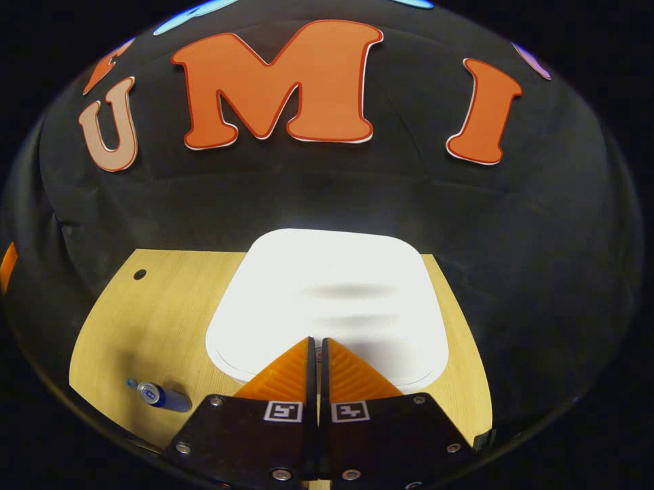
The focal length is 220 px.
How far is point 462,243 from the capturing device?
532 mm

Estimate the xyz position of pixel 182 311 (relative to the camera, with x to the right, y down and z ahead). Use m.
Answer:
(-0.356, 0.185, 0.432)

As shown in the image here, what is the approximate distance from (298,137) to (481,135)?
0.37 metres

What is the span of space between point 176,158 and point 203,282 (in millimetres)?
370

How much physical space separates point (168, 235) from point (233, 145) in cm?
41.2

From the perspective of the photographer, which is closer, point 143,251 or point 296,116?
point 296,116

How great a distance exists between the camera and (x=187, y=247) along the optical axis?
59.5cm

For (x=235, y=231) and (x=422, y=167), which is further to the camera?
(x=235, y=231)

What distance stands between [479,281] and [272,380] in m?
0.67

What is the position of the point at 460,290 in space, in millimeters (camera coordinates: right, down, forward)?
(428, 161, 589)

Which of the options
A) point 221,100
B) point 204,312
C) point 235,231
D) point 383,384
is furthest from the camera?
point 235,231

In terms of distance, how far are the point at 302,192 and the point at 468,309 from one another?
25.05 inches

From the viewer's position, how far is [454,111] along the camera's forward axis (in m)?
0.28

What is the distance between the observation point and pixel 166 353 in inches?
12.86

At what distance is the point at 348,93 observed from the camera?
27.7cm

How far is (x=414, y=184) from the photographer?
0.41m

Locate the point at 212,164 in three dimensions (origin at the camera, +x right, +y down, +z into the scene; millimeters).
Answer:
(-233, -192, 381)

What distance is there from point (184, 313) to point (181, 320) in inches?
0.96

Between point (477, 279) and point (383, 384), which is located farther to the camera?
point (477, 279)

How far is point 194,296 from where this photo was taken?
476 millimetres

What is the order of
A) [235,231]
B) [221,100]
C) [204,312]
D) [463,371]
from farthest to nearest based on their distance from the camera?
[235,231] > [204,312] > [463,371] > [221,100]

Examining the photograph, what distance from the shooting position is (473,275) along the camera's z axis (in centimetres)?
55.0

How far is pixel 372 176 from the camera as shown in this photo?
40.9 centimetres
